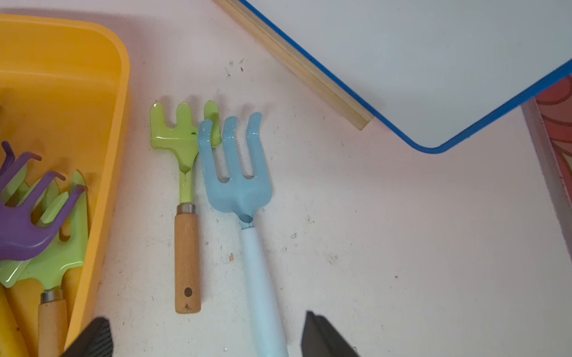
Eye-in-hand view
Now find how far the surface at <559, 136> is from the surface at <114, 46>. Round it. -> Around 20 in.
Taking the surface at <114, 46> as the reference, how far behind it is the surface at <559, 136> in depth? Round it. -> It's 7 in deeper.
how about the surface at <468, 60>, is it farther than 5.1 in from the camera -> Yep
